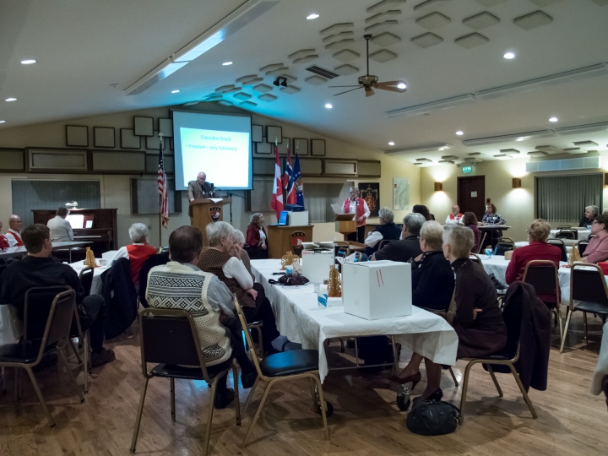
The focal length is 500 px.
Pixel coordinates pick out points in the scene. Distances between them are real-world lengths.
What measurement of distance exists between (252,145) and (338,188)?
2861 millimetres

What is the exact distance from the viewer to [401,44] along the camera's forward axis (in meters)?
7.33

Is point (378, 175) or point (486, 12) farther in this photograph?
point (378, 175)

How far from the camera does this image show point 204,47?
604 cm

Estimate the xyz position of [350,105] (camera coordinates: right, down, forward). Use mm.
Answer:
(1000, -2604, 10602)

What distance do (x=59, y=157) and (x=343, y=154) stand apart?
724 cm

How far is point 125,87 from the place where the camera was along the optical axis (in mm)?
8102

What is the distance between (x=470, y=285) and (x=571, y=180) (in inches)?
429

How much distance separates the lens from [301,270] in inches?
170

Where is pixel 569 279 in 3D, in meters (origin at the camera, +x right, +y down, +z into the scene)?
(2.51, 0.49, 4.69)

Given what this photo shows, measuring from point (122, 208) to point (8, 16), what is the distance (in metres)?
7.59

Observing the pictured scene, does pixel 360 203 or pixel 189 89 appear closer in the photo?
pixel 189 89

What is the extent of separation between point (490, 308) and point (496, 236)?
934 centimetres

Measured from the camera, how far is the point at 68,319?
11.5 feet

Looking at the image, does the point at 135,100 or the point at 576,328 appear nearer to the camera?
the point at 576,328

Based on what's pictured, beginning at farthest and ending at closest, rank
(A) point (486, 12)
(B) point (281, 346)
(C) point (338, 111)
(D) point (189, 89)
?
(C) point (338, 111) > (D) point (189, 89) > (A) point (486, 12) > (B) point (281, 346)

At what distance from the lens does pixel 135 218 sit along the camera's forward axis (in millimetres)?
11117

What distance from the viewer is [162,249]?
6.68 m

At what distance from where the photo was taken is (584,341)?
4.89 meters

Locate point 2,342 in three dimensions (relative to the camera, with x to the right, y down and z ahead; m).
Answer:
(-2.10, 0.79, 3.45)

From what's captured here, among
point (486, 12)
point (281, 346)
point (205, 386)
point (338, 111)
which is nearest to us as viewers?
point (205, 386)

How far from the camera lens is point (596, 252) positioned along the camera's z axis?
5.00 m

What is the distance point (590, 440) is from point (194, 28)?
5099 millimetres
